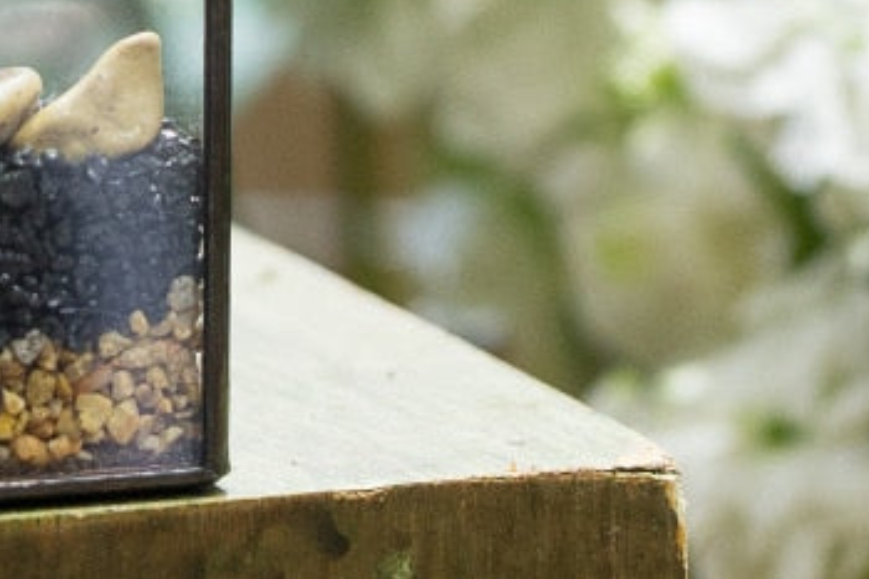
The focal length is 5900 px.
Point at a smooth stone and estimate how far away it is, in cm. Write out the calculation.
Location: (105, 105)
Edges: (23, 147), (165, 60)
Apparent size = √((165 − 23)² + (147 − 60)²) = 167 px
Physical size ≈ 1.7 cm
Distance from the camera = focal length × physical size / apparent size = 5900 × 1.7 / 167 = 60.1 cm
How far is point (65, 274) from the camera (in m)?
0.612
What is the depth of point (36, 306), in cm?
61.0
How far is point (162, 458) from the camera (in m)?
0.617
